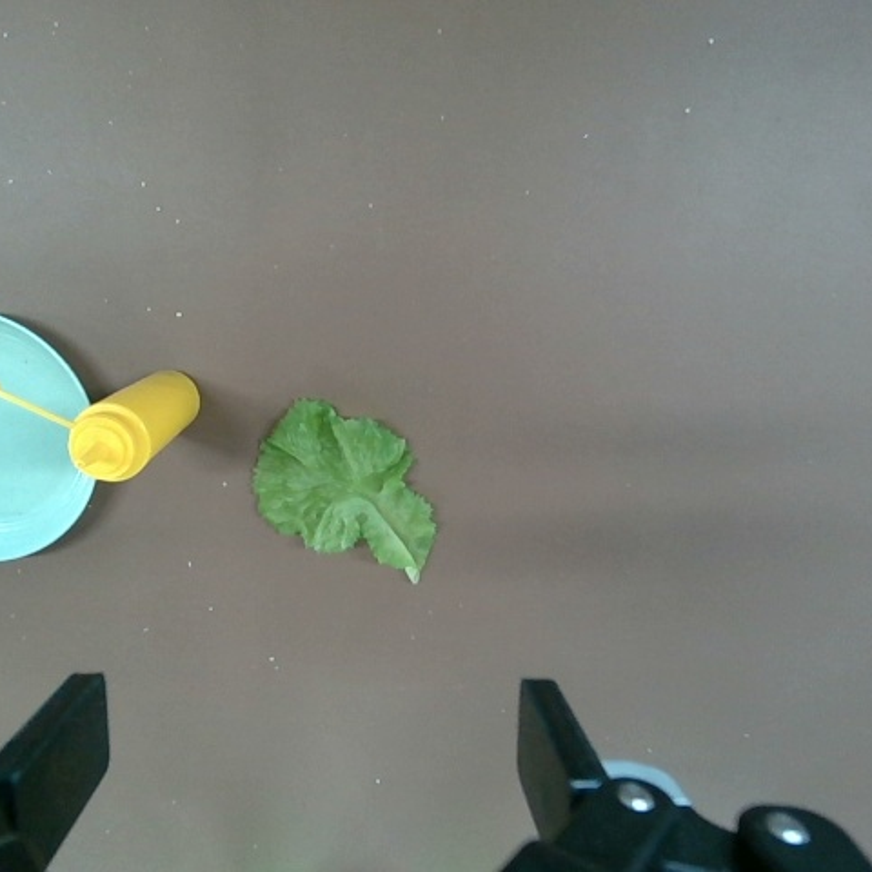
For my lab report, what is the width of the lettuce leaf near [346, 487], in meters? ~0.149m
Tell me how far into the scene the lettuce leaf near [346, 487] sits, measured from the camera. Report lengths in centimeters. ~55.0cm
